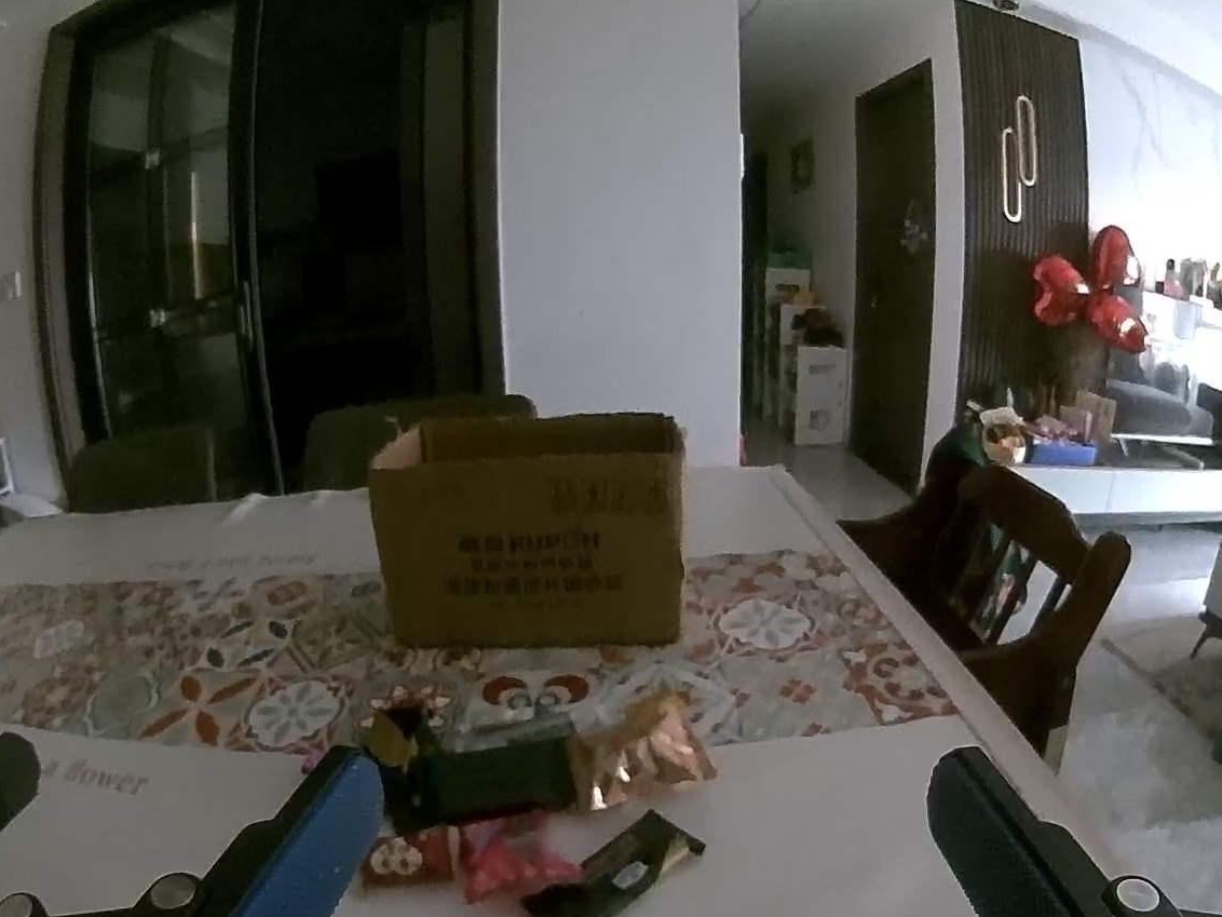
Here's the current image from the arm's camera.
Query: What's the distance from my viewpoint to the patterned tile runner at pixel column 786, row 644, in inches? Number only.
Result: 20.1
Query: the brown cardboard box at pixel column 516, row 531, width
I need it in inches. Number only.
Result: 8.9
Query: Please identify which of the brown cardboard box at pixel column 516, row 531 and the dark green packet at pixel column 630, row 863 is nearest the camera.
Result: dark green packet
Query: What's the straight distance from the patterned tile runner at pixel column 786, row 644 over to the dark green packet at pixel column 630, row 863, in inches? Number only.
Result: 9.8
